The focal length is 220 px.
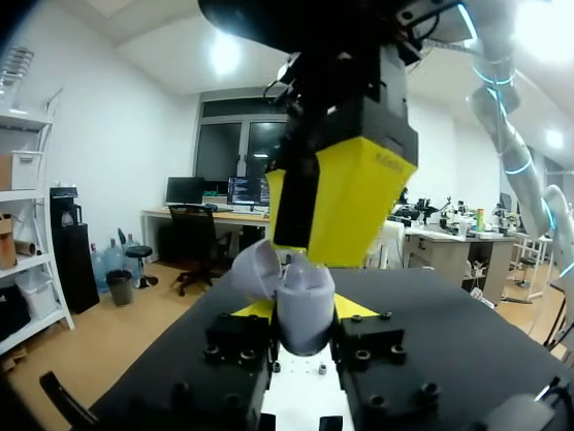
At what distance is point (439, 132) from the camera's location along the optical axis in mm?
2337

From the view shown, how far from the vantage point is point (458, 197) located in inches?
92.91

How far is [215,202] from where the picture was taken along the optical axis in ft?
9.526

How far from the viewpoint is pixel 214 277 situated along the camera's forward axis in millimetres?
2184

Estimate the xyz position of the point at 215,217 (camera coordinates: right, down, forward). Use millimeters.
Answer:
(-734, 22, 2141)

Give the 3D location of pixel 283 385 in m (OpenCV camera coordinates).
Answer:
(-0.009, 0.205, 0.205)

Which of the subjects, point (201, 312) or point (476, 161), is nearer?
point (201, 312)

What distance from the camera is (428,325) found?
312mm

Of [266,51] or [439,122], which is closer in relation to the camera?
[266,51]

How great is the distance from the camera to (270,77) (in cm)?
243.7

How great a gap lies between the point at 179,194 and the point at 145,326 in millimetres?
1779

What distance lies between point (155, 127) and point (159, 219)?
4.132 ft

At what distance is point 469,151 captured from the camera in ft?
7.464

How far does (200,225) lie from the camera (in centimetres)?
179.9

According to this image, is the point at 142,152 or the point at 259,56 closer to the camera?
the point at 259,56

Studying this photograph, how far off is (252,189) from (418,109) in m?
2.522

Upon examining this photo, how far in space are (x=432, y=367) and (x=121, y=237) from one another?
2329 millimetres

